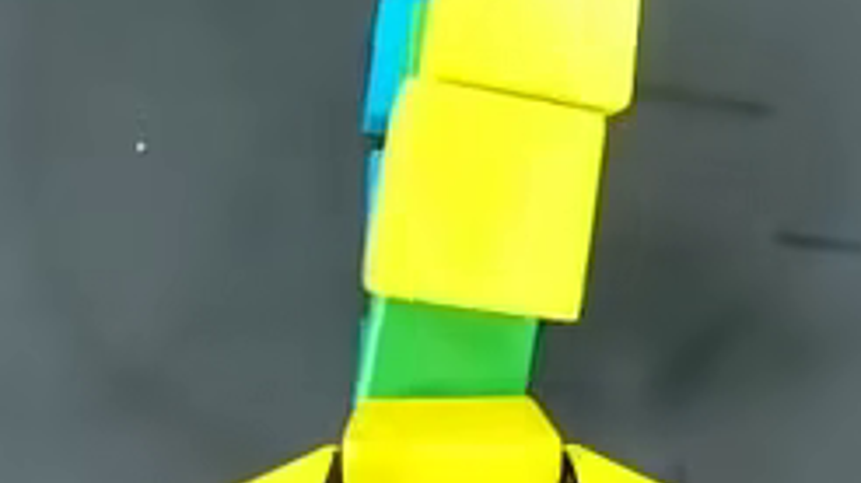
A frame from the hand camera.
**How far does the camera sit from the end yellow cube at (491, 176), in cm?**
About 10 cm.

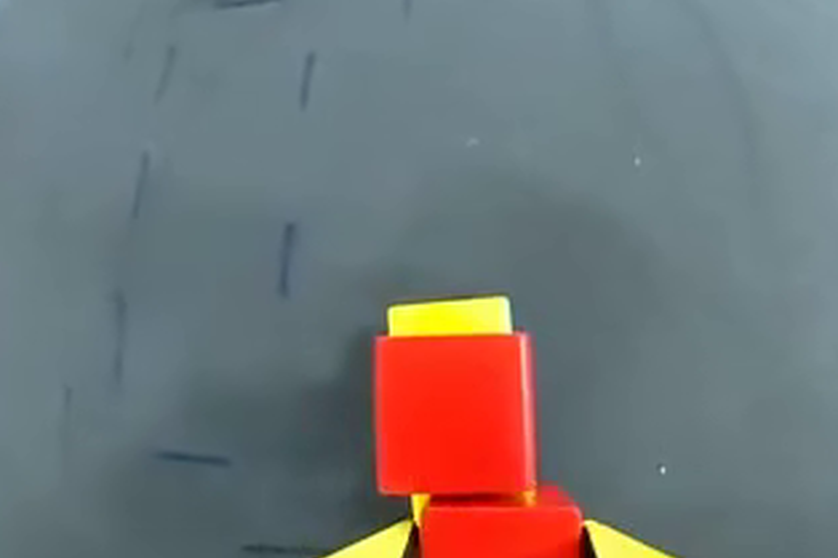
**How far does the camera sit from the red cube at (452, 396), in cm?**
About 10 cm.

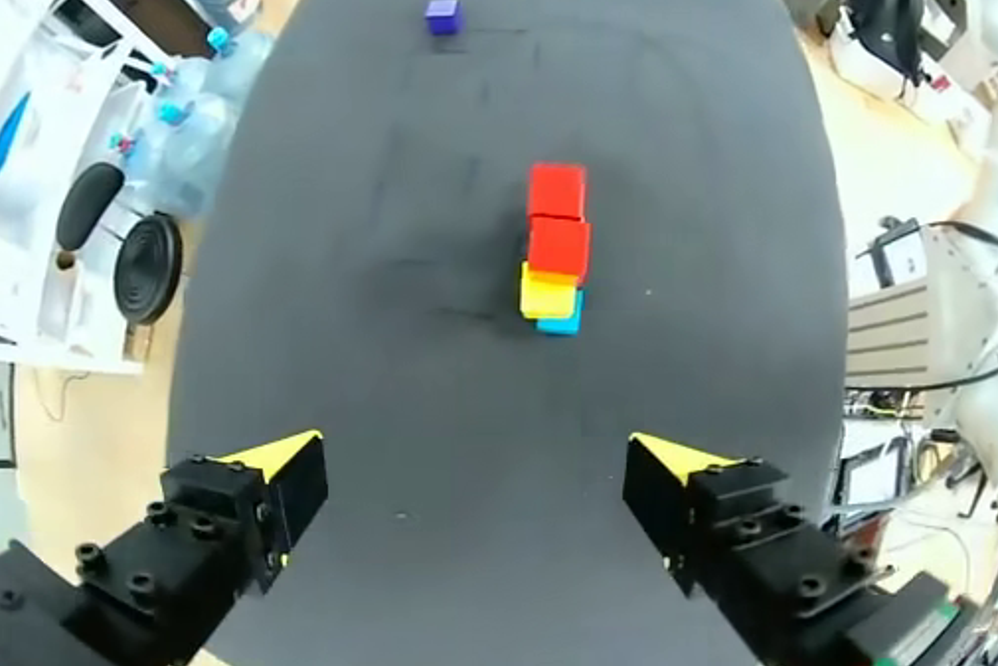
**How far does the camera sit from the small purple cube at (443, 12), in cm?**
About 37 cm.

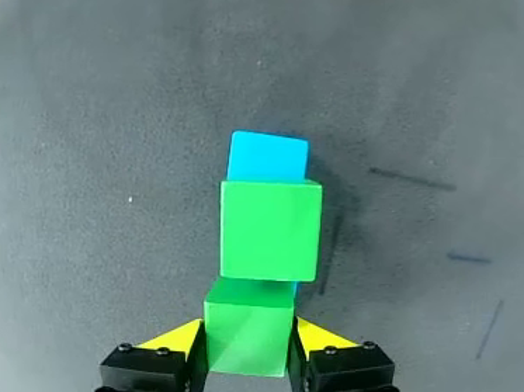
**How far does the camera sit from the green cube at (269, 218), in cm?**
About 9 cm.

